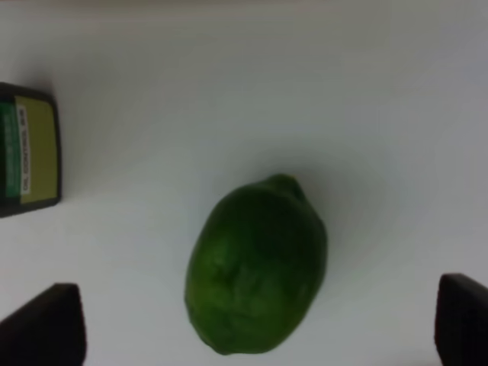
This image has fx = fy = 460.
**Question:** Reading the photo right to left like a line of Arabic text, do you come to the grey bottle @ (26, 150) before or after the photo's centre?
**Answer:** After.

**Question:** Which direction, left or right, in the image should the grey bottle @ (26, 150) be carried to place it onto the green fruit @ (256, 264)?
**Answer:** Right.

